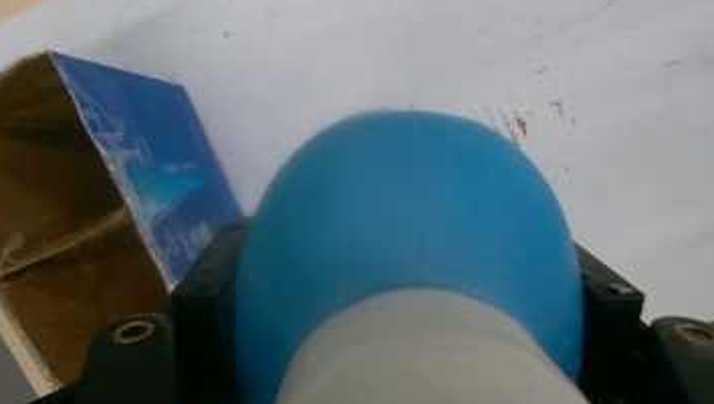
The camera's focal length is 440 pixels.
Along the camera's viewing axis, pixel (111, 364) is 2.4 in out.
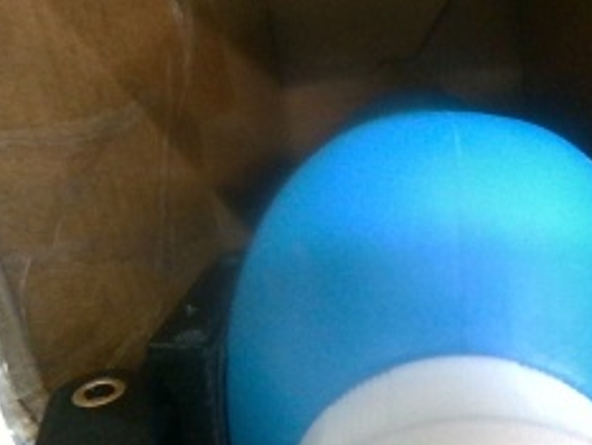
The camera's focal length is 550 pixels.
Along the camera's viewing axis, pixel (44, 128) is 3.1 in out.
